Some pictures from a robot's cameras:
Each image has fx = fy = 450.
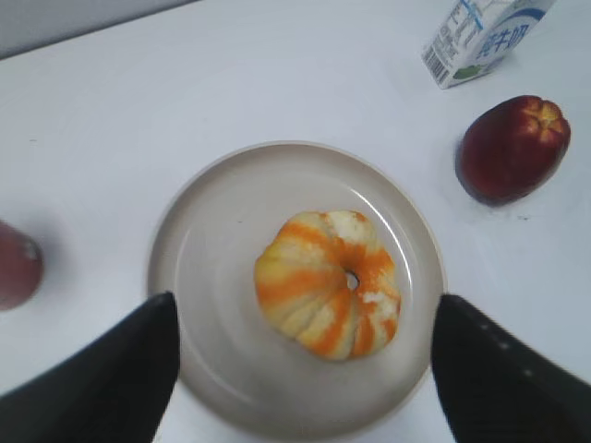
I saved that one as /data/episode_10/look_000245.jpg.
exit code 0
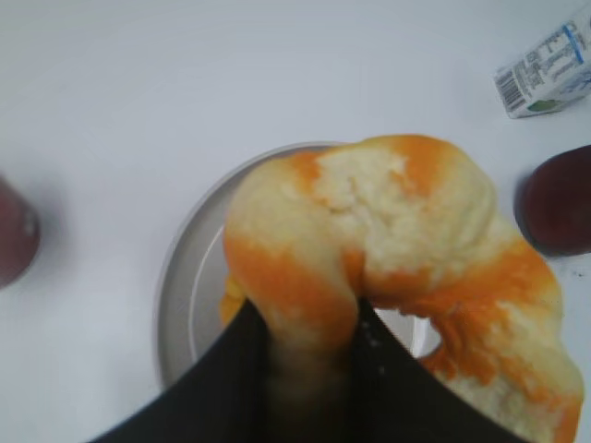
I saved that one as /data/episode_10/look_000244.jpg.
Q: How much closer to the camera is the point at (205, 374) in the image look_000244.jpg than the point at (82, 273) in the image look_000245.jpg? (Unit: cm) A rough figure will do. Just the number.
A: 27
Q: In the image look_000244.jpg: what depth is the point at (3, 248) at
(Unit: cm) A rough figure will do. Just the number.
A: 23
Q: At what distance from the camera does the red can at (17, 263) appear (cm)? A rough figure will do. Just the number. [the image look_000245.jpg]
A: 32
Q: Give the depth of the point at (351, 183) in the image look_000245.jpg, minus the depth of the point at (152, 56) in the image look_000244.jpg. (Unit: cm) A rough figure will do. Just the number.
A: 10
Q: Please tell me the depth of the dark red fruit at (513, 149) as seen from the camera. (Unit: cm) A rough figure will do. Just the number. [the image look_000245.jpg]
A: 35
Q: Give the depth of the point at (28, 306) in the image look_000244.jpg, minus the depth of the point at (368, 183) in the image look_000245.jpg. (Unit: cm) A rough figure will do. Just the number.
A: -16
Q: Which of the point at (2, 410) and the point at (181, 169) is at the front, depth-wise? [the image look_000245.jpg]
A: point at (2, 410)
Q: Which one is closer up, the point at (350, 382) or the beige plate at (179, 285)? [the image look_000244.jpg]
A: point at (350, 382)
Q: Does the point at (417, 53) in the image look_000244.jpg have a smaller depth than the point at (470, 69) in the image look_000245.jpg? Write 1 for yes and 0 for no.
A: 1
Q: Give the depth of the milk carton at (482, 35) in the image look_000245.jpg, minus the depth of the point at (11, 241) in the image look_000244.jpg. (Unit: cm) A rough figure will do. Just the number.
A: 15
